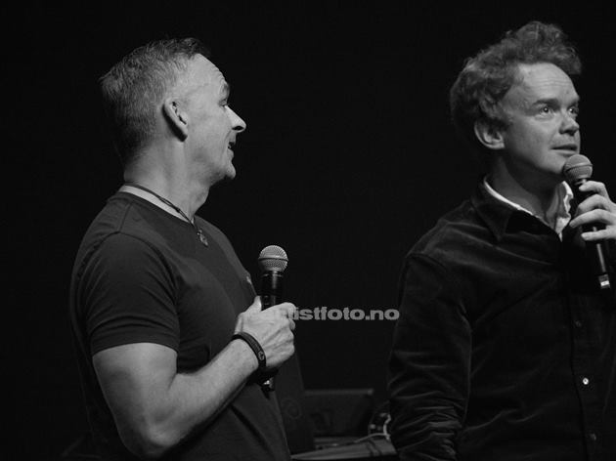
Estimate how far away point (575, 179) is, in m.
10.075
